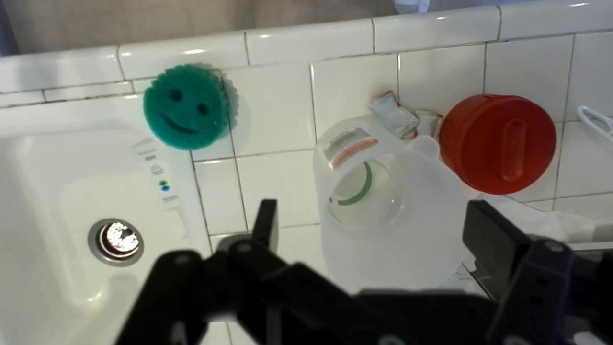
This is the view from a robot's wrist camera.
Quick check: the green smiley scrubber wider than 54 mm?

yep

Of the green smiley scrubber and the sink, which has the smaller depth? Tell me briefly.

The green smiley scrubber is in front.

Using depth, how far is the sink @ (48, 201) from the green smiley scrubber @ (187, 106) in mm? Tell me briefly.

Close to 469 mm.

